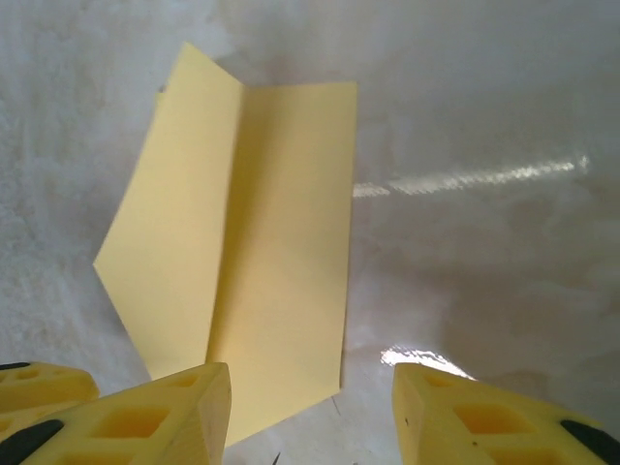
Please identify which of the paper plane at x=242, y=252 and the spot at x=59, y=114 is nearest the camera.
paper plane at x=242, y=252
